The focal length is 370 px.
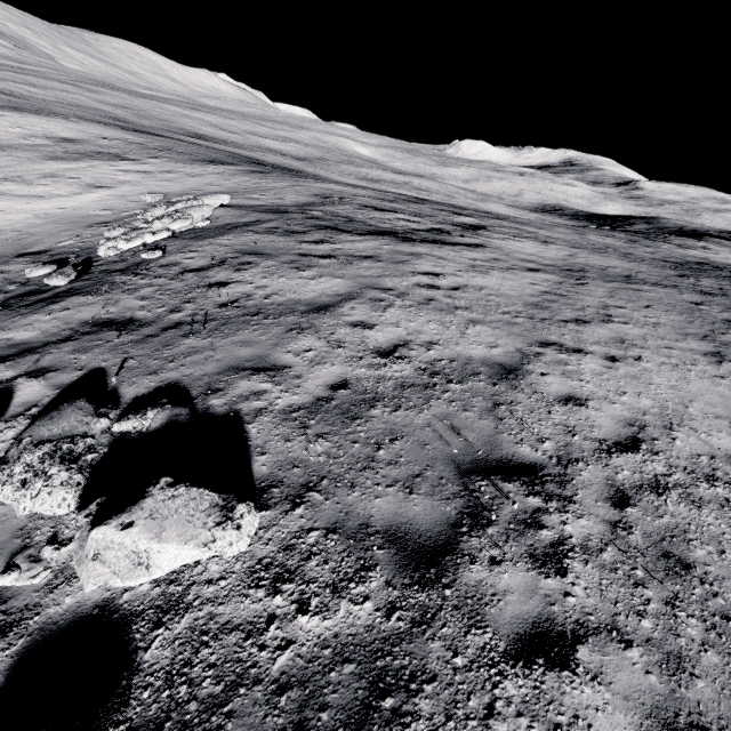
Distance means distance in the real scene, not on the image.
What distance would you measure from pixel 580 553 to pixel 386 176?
83.7m

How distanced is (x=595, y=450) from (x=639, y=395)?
7.44ft

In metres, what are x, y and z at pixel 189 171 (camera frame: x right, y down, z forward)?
(-10.62, -11.65, 22.00)

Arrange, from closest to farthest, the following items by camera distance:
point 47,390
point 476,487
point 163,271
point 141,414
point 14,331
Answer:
point 476,487, point 141,414, point 47,390, point 14,331, point 163,271

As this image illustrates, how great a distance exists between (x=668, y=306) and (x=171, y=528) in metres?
14.8

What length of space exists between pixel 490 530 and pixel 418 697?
5.55 ft

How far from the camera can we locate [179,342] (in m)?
7.15

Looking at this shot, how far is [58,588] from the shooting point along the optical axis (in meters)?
3.51

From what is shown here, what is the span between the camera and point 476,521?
158 inches

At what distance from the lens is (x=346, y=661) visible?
299cm

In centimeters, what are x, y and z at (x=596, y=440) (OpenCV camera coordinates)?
(345, 111, 545)

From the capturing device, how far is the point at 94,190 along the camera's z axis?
18453mm

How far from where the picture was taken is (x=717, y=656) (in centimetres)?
321

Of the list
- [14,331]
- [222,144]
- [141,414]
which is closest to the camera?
[141,414]

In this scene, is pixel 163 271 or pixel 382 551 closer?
pixel 382 551

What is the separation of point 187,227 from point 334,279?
698 centimetres

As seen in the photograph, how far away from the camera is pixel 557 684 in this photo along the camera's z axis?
288 cm

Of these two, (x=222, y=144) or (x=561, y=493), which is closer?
(x=561, y=493)

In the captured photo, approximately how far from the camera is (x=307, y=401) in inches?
225

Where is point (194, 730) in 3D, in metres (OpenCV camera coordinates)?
(-1.27, 2.70, 2.71)

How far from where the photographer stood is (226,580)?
350 centimetres

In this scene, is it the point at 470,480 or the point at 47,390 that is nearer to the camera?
the point at 470,480

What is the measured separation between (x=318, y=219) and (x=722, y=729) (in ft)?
50.6
